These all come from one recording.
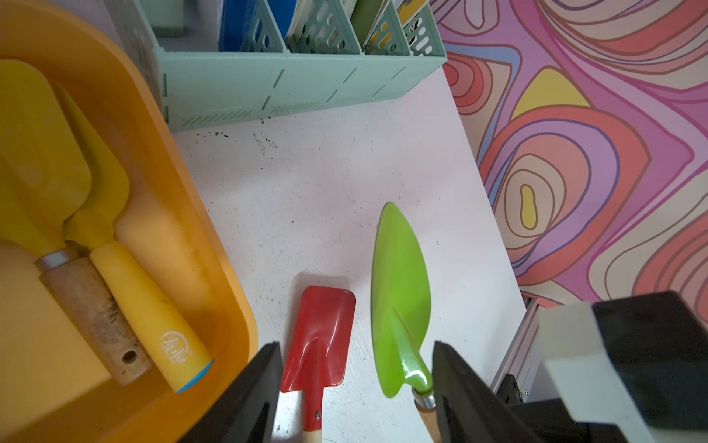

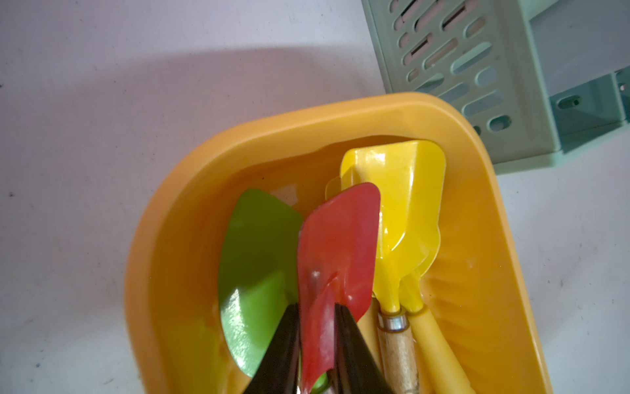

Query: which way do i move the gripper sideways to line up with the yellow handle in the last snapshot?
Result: right
